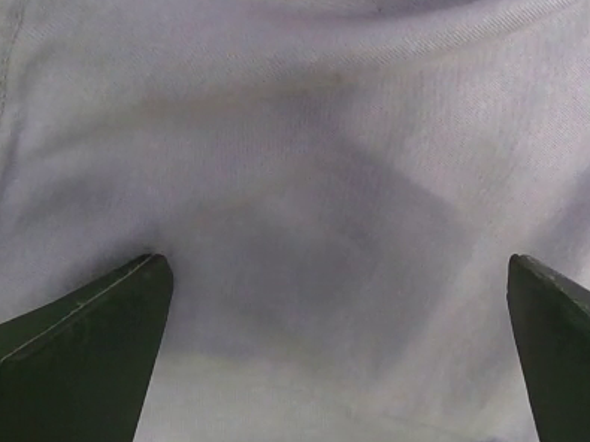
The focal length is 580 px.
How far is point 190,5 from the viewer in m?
0.132

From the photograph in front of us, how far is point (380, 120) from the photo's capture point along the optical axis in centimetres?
15.0

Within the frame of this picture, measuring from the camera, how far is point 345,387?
7.28 inches

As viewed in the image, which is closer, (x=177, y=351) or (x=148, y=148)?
(x=148, y=148)

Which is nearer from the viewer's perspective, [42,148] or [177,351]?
[42,148]

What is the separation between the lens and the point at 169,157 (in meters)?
0.146

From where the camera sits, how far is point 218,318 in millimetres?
167

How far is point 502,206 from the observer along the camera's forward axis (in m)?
0.167

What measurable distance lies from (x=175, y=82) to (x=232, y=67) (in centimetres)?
1.4

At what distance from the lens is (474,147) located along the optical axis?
15.7cm

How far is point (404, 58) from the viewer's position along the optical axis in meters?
0.144

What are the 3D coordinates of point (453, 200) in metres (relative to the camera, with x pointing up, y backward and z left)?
(0.006, -0.164, -0.045)

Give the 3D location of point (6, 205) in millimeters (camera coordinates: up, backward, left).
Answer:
(4, -145, 67)

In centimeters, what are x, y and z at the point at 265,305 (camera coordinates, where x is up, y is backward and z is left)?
(-2.3, -16.8, 0.8)

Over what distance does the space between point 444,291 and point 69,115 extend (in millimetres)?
114

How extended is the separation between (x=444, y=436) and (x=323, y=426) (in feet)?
0.147

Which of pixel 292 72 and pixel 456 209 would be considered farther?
pixel 456 209

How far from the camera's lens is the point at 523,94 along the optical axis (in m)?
0.153

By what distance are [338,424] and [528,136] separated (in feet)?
0.353

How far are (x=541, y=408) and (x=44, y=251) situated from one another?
12.1 cm

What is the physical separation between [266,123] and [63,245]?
0.190 ft
